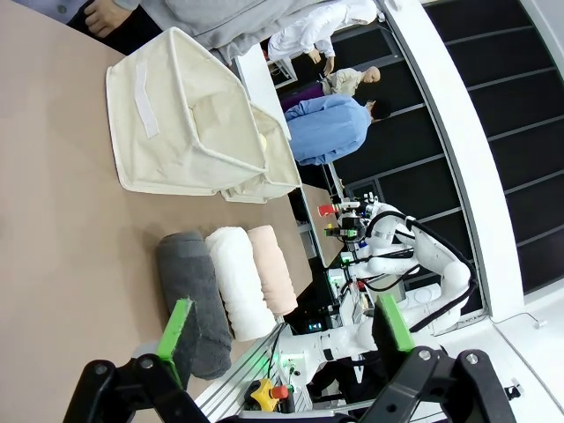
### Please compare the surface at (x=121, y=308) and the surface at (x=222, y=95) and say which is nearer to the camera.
The surface at (x=121, y=308)

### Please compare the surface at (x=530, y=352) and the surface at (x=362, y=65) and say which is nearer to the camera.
The surface at (x=530, y=352)

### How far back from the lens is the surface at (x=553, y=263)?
~3.45 m

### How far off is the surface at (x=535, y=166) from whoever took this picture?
~3.49 m

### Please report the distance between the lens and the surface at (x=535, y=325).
~3.14 m

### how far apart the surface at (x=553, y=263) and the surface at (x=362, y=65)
~4.16 m

